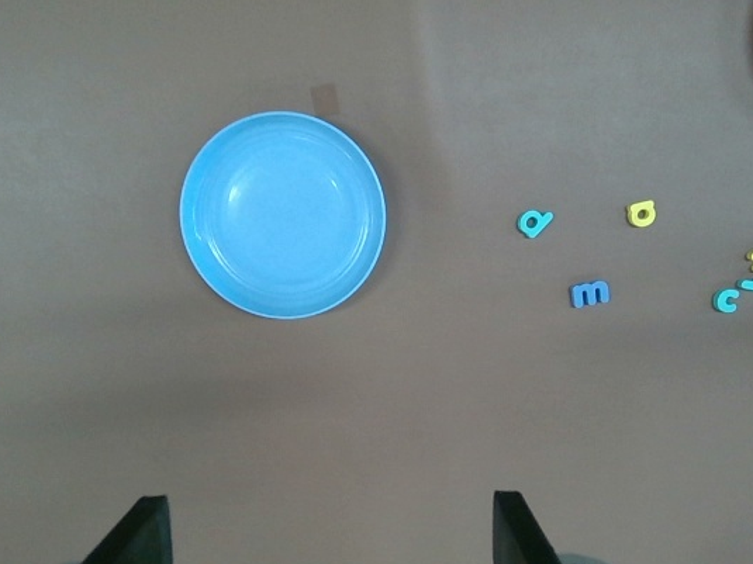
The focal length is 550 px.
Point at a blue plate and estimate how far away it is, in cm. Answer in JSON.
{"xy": [282, 200], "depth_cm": 54.0}
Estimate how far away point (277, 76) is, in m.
0.521
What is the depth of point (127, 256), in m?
0.553
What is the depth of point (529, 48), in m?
0.518
